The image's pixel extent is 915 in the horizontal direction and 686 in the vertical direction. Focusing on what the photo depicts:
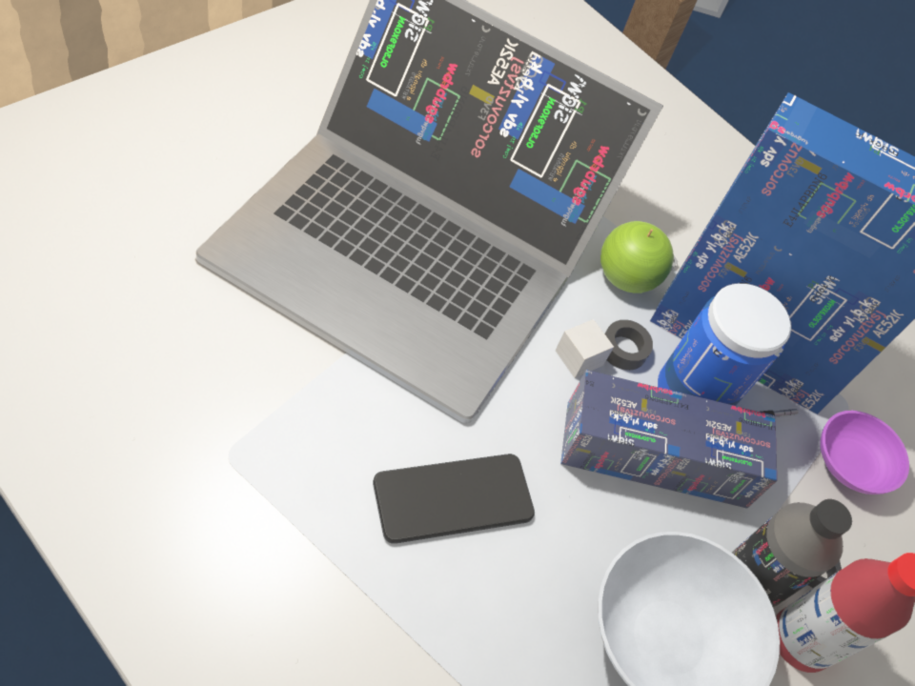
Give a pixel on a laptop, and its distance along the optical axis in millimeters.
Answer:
(437,197), 1055 millimeters

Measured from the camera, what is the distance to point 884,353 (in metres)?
1.072

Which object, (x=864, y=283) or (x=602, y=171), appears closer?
(x=864, y=283)

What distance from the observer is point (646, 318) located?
40.75 inches

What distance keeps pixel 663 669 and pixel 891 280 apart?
394 mm

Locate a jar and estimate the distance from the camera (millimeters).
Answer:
[728, 345], 863 millimeters

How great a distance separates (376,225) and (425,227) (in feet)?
0.176

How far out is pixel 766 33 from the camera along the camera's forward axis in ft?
8.736

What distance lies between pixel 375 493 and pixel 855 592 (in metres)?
0.408

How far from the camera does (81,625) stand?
1.488 metres

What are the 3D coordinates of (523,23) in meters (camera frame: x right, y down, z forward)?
(0.089, -0.427, 1.274)

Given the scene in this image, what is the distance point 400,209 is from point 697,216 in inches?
14.19

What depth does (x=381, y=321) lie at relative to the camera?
95.6 centimetres

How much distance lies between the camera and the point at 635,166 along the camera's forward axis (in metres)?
1.163

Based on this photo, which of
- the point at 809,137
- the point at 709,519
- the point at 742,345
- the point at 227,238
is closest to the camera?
the point at 809,137

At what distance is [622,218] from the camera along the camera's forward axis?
1.112m

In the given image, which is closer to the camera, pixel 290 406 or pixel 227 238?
pixel 290 406

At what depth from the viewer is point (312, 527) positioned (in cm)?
83.8

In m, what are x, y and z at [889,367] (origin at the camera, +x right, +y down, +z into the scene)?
(0.481, 0.027, 1.062)
